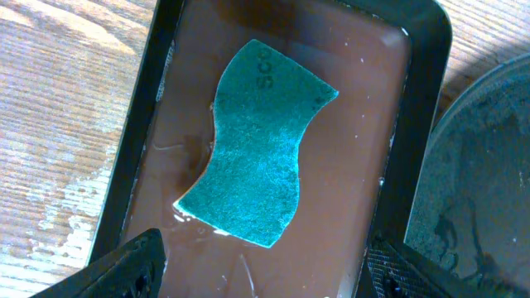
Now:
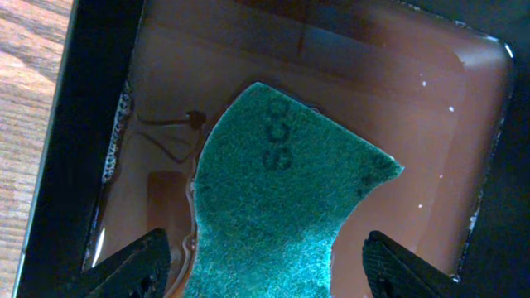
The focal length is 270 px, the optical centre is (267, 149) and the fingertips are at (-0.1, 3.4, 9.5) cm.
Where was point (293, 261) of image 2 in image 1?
[274, 149]
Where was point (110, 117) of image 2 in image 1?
[162, 63]
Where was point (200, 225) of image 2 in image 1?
[217, 126]
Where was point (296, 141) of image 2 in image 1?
[275, 73]
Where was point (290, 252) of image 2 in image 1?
[272, 142]
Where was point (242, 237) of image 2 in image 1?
[243, 129]
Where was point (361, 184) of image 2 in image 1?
[314, 103]
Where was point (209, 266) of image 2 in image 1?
[223, 150]
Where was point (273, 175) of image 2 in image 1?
[262, 91]
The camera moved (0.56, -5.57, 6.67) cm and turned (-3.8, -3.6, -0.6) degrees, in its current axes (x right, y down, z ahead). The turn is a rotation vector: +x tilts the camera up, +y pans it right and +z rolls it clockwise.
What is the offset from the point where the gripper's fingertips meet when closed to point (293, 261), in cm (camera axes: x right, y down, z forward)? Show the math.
Match in image 1: (274, 149)
Lens distortion: small
Without the rotation = (274, 149) rotated by (3.8, 3.6, 0.6) degrees = (291, 131)
Parallax in y = 131 − 261 = -130 px
Pixels from centre = 131 − 149 = -18 px
Depth = (focal length × move down − pixels from centre × move ahead) / parallax = (270 × (-5.57) − (-18) × 6.67) / (-130) = (-1503.9 − (-120.06)) / (-130) = -1383.84 / (-130) = 10.6 cm
Right of the camera = (x − centre x) × depth / focal length = (293 − 267) × 10.6 / 270 = 1.0 cm
Down from the camera = (y − centre y) × depth / focal length = (261 − 149) × 10.6 / 270 = 4.4 cm
Offset = (right, down, depth) − fingertips = (1.0, 4.4, 10.6) − (-0.1, 3.4, 9.5) = (1.1, 1.0, 1.1) cm
Between the fingers? maybe
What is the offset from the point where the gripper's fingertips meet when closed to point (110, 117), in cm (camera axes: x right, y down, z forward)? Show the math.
Match in image 1: (162, 63)
Lens distortion: small
Without the rotation = (162, 63) rotated by (3.8, 3.6, 0.6) degrees = (180, 44)
Parallax in y = 44 − 117 = -73 px
Pixels from centre = 44 − 149 = -105 px
Depth = (focal length × move down − pixels from centre × move ahead) / parallax = (270 × (-5.57) − (-105) × 6.67) / (-73) = (-1503.9 − (-700.35)) / (-73) = -803.55 / (-73) = 11.0 cm
Right of the camera = (x − centre x) × depth / focal length = (110 − 267) × 11.0 / 270 = -6.4 cm
Down from the camera = (y − centre y) × depth / focal length = (117 − 149) × 11.0 / 270 = -1.3 cm
Offset = (right, down, depth) − fingertips = (-6.4, -1.3, 11.0) − (-0.1, 3.4, 9.5) = (-6.3, -4.7, 1.5) cm
Between the fingers? no
